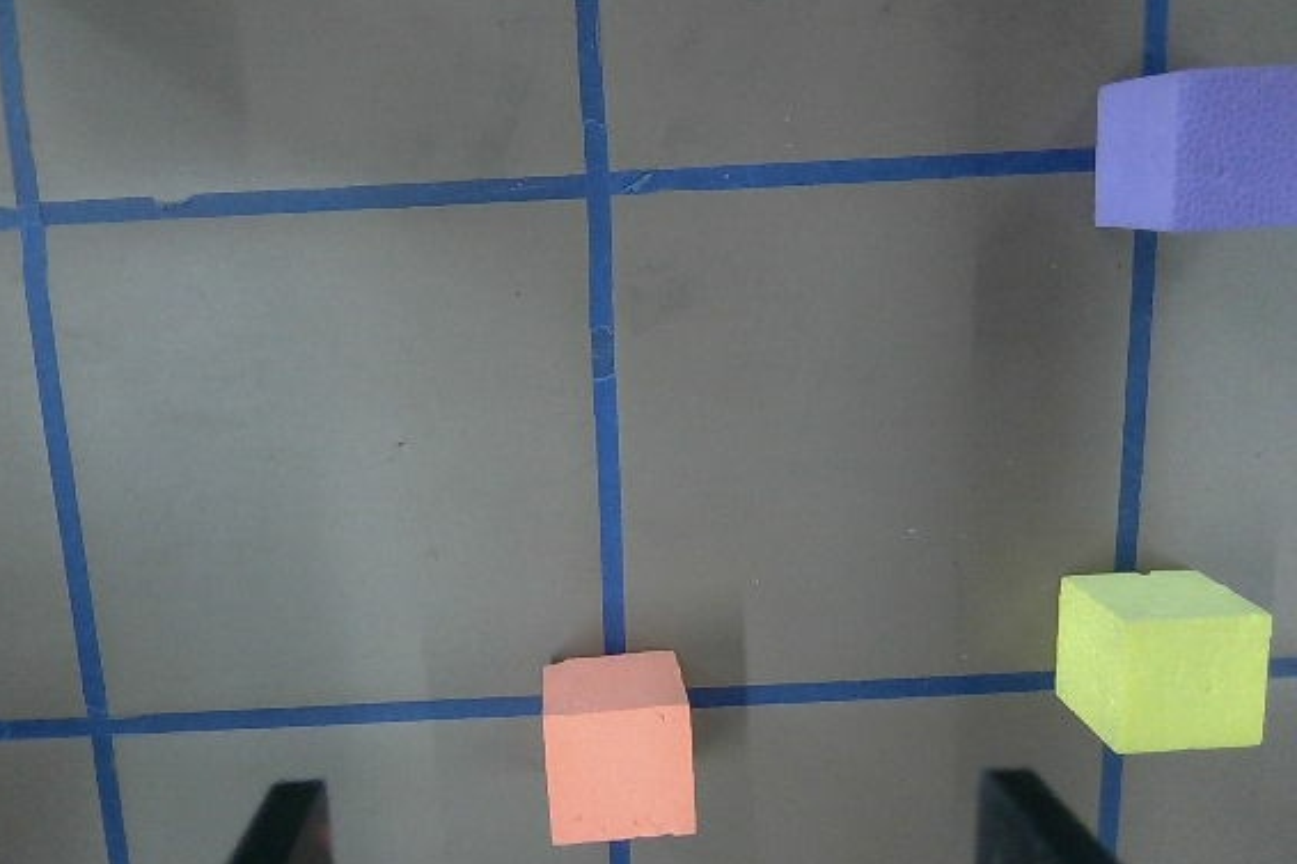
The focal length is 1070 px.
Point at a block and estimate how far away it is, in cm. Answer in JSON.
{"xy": [617, 713], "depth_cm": 43.2}
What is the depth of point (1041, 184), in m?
0.450
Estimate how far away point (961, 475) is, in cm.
47.4
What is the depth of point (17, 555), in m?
0.481
